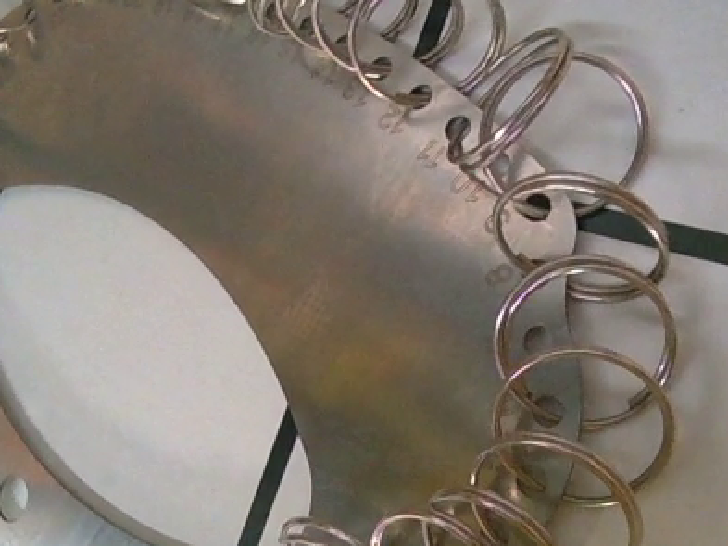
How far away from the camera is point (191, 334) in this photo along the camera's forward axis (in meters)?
0.135

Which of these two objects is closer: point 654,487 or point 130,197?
point 654,487

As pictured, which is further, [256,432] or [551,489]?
[256,432]

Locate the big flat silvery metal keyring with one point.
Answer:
[182, 148]

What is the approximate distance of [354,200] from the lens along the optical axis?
123 millimetres

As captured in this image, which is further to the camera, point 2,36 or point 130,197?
point 2,36

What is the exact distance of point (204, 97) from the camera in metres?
0.146

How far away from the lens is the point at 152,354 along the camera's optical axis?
138mm

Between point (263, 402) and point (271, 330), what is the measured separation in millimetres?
12

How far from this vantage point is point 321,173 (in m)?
0.128

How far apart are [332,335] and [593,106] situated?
0.174 ft

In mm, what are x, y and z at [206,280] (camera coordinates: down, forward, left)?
(2, 136, 29)

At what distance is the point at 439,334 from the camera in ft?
0.359

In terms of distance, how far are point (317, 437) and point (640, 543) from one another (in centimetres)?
5.1

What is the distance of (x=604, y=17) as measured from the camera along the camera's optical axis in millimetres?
110

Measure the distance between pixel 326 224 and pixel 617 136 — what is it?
1.91 inches

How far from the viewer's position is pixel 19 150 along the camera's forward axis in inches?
6.84

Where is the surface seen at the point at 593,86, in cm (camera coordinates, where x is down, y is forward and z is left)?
(-2.7, 10.8, -3.4)
